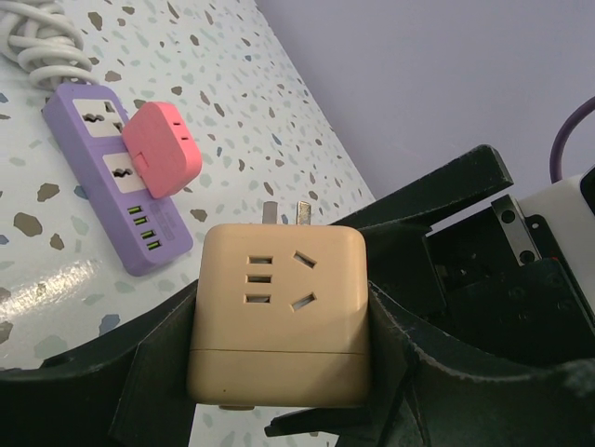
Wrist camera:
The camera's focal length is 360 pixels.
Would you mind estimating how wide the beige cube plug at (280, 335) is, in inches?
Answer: 2.1 in.
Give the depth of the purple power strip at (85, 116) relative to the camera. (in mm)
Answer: 282 mm.
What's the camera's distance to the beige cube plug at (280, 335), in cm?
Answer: 10.8 cm.
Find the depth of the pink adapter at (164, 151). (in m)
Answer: 0.273 m.
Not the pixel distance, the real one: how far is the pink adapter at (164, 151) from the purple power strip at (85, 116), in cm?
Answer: 7.2 cm.
